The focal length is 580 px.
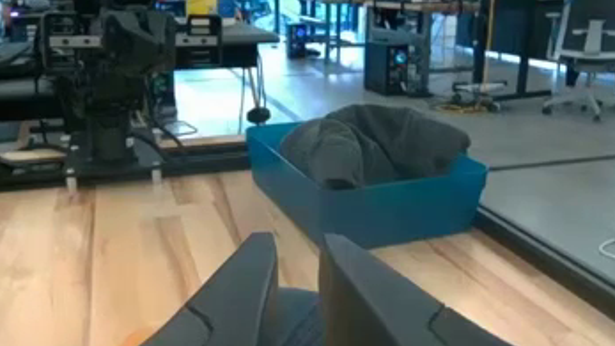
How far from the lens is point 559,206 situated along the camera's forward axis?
2.812 metres

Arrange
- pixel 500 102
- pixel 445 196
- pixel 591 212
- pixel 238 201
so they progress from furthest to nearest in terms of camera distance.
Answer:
pixel 500 102
pixel 591 212
pixel 238 201
pixel 445 196

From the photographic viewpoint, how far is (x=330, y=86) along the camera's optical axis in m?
4.527

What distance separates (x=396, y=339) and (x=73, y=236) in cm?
56.1

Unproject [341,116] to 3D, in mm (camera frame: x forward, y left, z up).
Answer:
(625, -34, 61)

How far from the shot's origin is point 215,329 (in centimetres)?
6.7

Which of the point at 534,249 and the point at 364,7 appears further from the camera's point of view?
the point at 364,7

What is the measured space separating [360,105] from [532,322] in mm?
282

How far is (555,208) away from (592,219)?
0.556 feet

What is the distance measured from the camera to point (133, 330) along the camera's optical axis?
1.385 ft

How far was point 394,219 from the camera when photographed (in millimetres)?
558

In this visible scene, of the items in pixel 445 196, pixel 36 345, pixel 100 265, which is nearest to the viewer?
pixel 36 345

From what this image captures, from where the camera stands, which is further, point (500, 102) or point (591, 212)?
point (500, 102)

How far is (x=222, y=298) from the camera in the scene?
0.249ft

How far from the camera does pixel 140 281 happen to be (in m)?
0.490

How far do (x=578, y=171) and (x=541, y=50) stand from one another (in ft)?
4.627

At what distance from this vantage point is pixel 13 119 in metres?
0.980

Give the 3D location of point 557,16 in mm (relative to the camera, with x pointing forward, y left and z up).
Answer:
(4049, -1681, 1061)

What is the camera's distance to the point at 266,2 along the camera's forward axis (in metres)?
4.811

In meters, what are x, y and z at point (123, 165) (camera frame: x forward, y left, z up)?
(0.713, 0.236, 0.009)

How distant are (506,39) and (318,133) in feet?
13.779

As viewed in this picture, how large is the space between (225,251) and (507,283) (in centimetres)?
25.2

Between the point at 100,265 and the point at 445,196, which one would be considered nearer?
the point at 100,265
